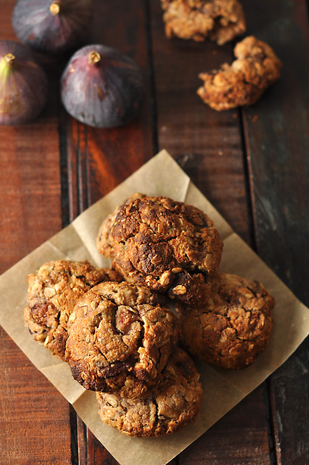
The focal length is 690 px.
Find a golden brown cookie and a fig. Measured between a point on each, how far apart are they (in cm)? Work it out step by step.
Golden brown cookie: at (167, 247), depth ≈ 36.6 cm
Fig: at (102, 86), depth ≈ 41.9 cm
Offset in the image plane ≈ 10.3 cm
Depth offset = 41.9 - 36.6 = 5.3 cm
Straight-line distance = √(offset in the image plane² + depth offset²) = √(10.3² + 5.3²) = 11.6 cm
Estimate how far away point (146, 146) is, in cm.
45.6
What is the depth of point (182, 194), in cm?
43.9
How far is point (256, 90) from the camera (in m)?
0.45
